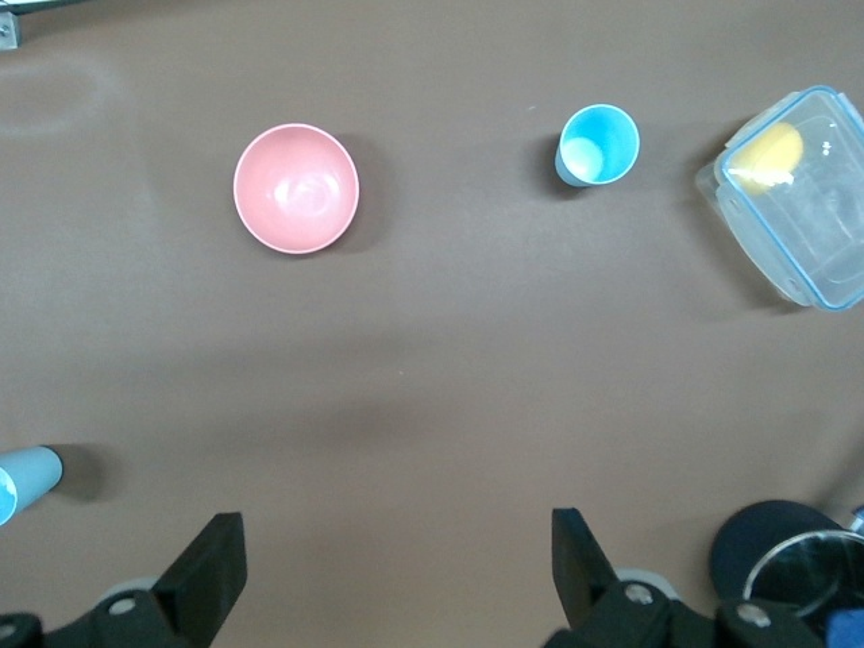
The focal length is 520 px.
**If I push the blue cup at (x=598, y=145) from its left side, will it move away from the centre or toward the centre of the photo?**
away from the centre

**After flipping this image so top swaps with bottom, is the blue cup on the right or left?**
right

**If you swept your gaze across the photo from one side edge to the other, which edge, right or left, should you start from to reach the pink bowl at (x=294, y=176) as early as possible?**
left

